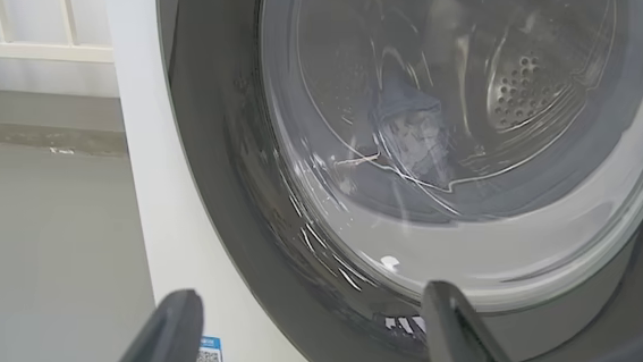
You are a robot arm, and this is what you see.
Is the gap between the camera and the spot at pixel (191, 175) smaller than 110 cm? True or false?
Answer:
True.
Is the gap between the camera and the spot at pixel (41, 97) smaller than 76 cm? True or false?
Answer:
False.
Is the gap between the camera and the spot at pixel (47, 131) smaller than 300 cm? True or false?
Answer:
True.
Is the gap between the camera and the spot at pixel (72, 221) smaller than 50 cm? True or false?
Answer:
False.
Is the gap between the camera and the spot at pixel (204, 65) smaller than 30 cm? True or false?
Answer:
False.
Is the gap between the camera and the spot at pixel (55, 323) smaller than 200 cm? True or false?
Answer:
True.
